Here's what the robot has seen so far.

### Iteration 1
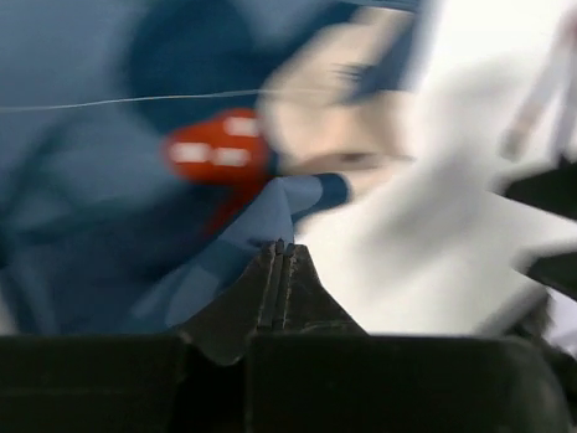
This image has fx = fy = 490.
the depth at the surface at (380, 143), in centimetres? Close to 30.1 centimeters.
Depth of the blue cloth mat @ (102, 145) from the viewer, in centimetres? Around 20.5 centimeters.
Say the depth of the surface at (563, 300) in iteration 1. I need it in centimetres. 70.2 centimeters or so.

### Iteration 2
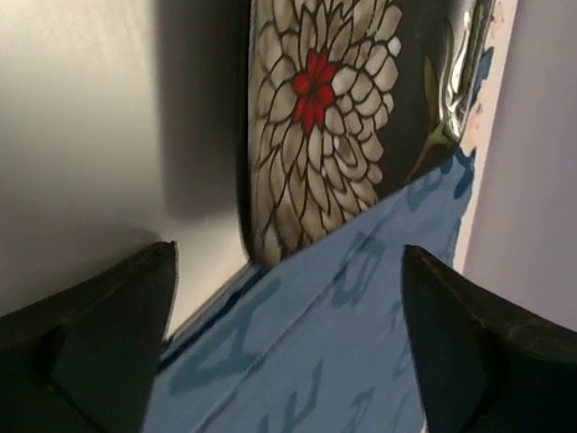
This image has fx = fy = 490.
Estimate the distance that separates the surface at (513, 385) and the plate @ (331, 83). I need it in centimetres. That's roughly 13.5 centimeters.
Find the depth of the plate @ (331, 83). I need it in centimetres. Depth: 17.9 centimeters.
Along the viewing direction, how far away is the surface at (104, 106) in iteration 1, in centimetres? The depth is 20.1 centimeters.
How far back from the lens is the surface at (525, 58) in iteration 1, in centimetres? About 43.8 centimeters.
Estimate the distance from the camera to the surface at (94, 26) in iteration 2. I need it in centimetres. The surface at (94, 26) in iteration 2 sits about 10.8 centimeters away.
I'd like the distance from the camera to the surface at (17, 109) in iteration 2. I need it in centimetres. Somewhere near 10.2 centimeters.
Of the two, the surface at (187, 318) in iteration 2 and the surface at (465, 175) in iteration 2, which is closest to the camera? The nearer one is the surface at (187, 318) in iteration 2.
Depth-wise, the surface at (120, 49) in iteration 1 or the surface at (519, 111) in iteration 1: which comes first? The surface at (120, 49) in iteration 1 is closest.
